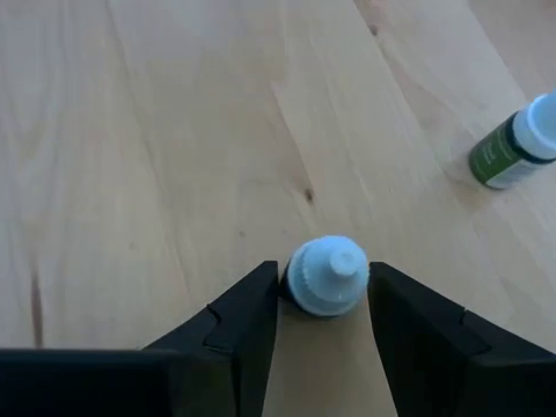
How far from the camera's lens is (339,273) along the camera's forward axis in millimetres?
96

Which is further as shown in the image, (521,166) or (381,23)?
(381,23)

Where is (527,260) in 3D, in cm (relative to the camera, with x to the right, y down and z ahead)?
(8.5, 1.8, 12.5)

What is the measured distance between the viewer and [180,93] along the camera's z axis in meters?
0.136

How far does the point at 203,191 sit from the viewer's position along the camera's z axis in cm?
12.5

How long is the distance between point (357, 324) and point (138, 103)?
0.345 ft

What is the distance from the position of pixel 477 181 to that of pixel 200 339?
115 mm

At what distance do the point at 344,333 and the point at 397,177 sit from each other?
0.056 m

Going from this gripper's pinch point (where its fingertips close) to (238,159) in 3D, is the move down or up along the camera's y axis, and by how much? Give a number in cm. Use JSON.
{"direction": "up", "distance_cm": 3.7}

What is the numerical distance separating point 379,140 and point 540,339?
0.275 feet

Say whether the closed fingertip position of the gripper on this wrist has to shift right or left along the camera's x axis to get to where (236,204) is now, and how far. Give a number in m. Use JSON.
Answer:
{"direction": "left", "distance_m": 0.026}

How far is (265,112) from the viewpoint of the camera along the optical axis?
0.136m

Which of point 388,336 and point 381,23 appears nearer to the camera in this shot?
point 388,336

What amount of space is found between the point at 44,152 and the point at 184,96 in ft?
0.164

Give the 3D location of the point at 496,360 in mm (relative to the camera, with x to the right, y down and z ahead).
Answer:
(33, 23, 54)

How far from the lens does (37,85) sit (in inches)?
5.24

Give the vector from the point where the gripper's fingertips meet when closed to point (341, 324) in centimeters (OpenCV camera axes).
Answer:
(0.6, 1.5, 0.5)

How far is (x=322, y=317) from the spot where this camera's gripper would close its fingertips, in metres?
0.014

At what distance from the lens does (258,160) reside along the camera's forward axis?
0.425 ft

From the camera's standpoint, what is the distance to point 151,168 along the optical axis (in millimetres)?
126

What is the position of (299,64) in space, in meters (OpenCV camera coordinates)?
(0.008, -0.055, 0.144)

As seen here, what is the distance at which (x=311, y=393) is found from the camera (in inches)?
4.20

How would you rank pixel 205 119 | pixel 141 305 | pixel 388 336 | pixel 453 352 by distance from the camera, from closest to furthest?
pixel 453 352 < pixel 388 336 < pixel 141 305 < pixel 205 119

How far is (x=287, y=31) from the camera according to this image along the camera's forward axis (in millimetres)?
148

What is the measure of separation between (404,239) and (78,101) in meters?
0.122

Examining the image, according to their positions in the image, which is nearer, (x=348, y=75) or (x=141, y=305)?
(x=141, y=305)

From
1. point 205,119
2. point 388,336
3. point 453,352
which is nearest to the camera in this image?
point 453,352
